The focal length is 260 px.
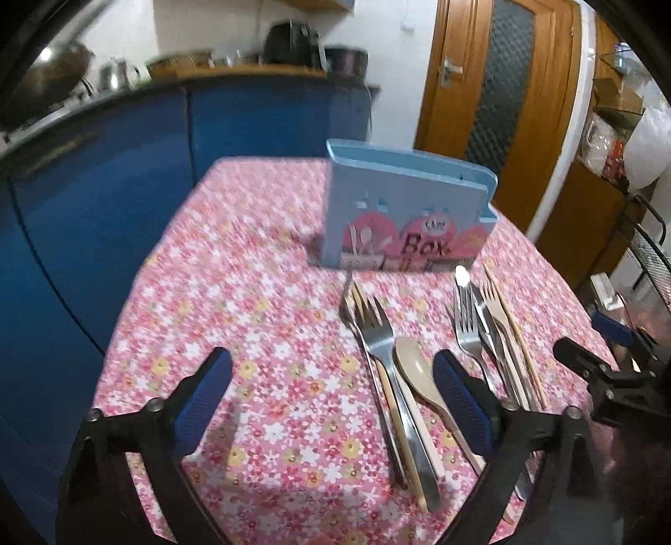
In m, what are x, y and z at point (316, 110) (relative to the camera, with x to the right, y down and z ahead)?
(-0.066, -0.622, 0.801)

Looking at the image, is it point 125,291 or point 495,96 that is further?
point 495,96

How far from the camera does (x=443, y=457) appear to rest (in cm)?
12.7

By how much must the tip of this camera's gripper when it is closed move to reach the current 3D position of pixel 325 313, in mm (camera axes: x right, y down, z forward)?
(-7, -7, 78)

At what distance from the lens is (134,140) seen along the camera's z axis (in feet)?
0.995

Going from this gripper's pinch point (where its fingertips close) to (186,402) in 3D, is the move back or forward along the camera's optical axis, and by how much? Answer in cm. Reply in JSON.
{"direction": "back", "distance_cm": 6.4}

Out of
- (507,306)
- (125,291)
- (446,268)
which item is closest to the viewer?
(507,306)

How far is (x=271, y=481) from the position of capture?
0.365 feet

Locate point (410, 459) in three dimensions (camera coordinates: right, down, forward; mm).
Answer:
(47, 111, 127)

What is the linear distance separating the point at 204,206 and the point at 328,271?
0.671 feet

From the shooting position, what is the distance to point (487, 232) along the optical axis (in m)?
0.242

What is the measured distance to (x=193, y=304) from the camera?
0.200m

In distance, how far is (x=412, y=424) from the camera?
5.70 inches

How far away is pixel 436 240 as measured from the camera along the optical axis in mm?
237

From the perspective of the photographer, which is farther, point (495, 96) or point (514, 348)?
point (495, 96)

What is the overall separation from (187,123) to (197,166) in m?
0.107

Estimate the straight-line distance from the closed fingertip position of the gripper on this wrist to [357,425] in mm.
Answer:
60

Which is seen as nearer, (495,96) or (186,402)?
(186,402)

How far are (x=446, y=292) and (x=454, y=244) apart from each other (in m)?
0.052

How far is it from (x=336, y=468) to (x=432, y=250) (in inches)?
8.32

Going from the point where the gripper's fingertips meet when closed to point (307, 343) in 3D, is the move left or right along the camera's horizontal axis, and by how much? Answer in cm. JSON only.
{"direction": "left", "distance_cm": 2.0}

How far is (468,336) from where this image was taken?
0.659 ft

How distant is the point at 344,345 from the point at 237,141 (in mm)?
596

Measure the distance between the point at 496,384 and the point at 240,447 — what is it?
195mm

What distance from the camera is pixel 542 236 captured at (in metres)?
1.137

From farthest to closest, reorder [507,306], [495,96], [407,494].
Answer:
1. [495,96]
2. [507,306]
3. [407,494]

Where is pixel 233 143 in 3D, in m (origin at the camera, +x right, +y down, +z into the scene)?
(-0.251, -0.342, 0.545)
